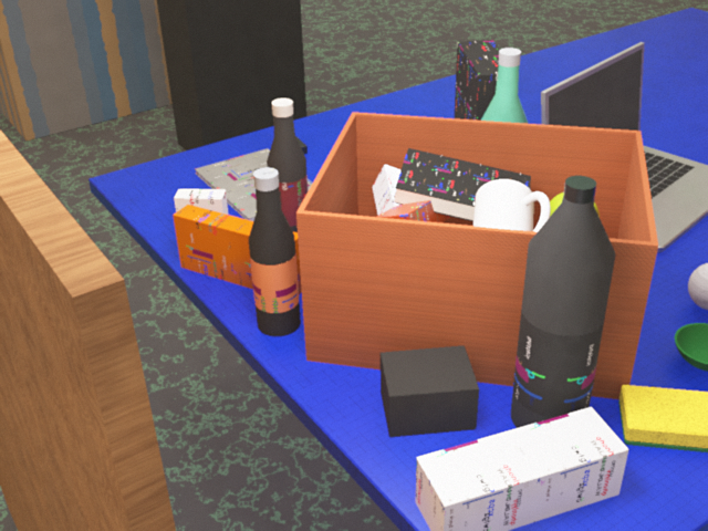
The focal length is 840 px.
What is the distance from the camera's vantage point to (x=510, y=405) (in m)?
1.012

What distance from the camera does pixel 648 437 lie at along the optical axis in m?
0.941

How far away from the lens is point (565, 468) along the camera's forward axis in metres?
0.837

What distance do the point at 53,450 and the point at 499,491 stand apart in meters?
0.438

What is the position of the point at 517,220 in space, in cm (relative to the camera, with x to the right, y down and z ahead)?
(18.9, -5.2, 97.4)

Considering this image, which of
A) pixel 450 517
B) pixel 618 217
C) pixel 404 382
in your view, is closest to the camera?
pixel 450 517

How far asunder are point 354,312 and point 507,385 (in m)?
0.210

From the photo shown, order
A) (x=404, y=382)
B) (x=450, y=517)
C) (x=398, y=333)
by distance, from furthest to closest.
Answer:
(x=398, y=333) > (x=404, y=382) > (x=450, y=517)

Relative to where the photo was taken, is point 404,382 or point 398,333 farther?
point 398,333

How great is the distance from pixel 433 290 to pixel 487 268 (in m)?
0.072

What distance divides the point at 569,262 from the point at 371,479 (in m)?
0.318

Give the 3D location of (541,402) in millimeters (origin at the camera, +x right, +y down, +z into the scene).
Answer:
(207, 151, 930)

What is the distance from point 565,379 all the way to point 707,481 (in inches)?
7.39

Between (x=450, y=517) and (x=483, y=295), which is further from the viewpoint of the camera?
(x=483, y=295)

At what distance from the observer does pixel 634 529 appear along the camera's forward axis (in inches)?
33.67

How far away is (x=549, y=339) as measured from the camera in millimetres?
882

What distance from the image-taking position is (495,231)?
928mm

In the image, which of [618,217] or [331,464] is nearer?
[618,217]

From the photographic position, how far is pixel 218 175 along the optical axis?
1522 millimetres

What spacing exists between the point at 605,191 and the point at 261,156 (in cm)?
66.8

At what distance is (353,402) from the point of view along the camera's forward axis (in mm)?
1024

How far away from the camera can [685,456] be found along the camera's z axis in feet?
3.075

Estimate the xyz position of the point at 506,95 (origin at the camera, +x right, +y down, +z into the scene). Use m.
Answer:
(0.216, -0.242, 1.197)
